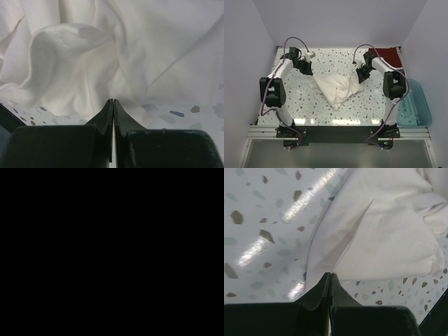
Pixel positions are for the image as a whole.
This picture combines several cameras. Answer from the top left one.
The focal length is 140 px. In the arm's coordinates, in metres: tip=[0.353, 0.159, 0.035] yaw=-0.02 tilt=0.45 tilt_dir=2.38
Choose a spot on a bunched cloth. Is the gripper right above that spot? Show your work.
Bunched cloth: pixel (70, 63)
Spot straight below the gripper: (117, 96)
Offset right in the picture ≈ -0.043 m
Offset up in the picture ≈ 0.042 m
Picture right, in the arm's axes = (cos(yaw), sin(yaw)) = (cos(-0.02), sin(-0.02)) = (1.000, -0.020)
Picture up, in the arm's axes = (-sin(yaw), cos(yaw)) = (0.020, 1.000)
Move = offset right * picture right + offset up * picture up = -0.043 * (1.000, -0.020) + 0.042 * (0.020, 1.000) = (-0.042, 0.043) m
Goal = tip + move = (0.353, 0.159) + (-0.042, 0.043) = (0.311, 0.202) m
Distance to move = sqrt((-0.042)^2 + 0.043^2) = 0.060 m
Lined up (within 0.02 m)? 0.060 >= 0.02, so no
